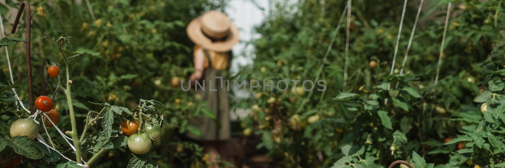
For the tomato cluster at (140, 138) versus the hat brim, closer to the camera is the tomato cluster.
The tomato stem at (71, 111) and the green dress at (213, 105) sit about 1.7 m from each other.
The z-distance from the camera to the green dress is 3.1 m.
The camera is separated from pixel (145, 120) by 1.5 m.
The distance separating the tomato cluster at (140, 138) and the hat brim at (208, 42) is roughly 1.7 m.
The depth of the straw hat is 3.0 m.
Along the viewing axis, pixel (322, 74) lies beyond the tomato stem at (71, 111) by 1.1 m.
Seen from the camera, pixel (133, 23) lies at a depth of 2.5 m.
